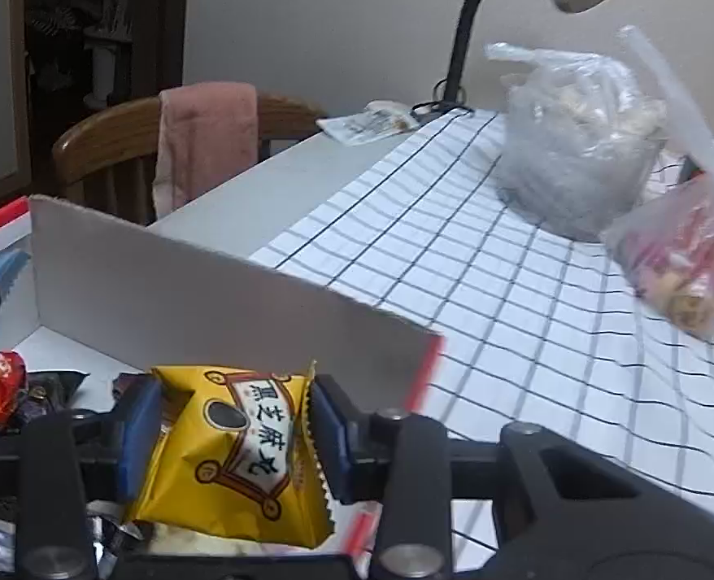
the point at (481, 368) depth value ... 47.1 centimeters
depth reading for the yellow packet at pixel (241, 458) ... 12.2 centimeters
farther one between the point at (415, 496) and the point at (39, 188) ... the point at (39, 188)
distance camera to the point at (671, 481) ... 38.9 centimeters
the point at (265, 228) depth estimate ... 59.3 centimeters
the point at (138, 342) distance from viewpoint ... 38.2 centimeters
